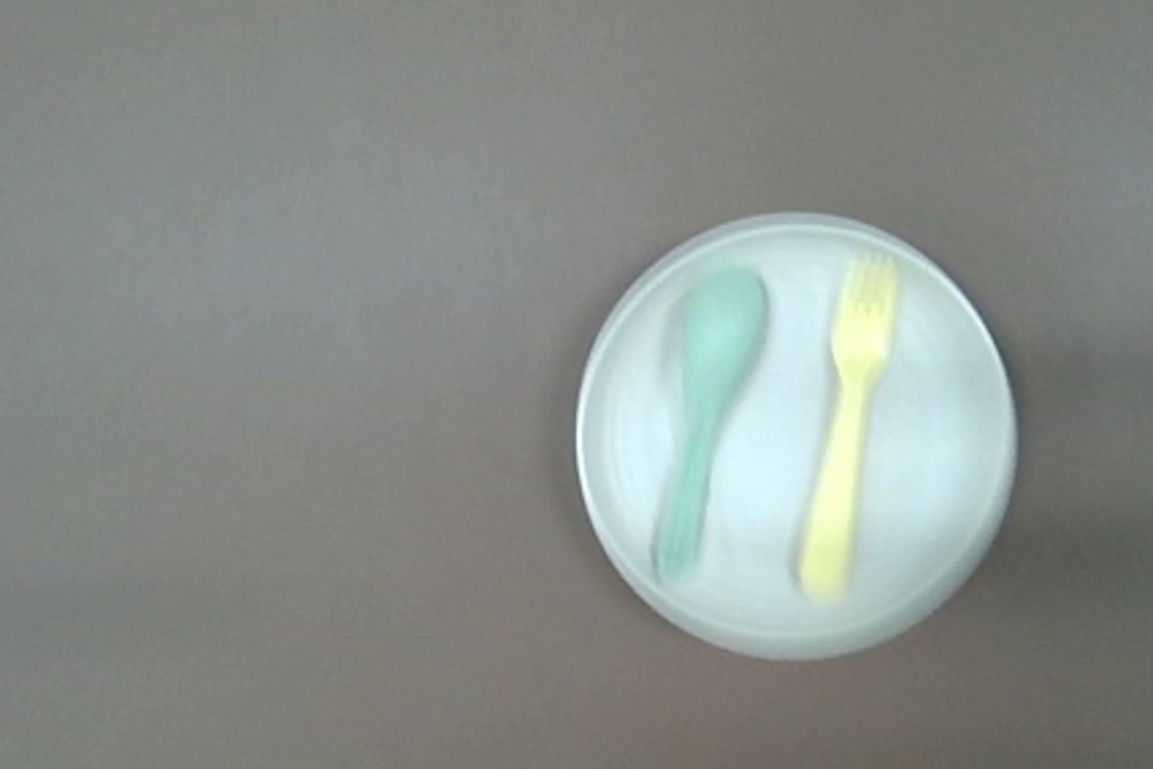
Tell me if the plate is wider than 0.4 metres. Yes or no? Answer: No.
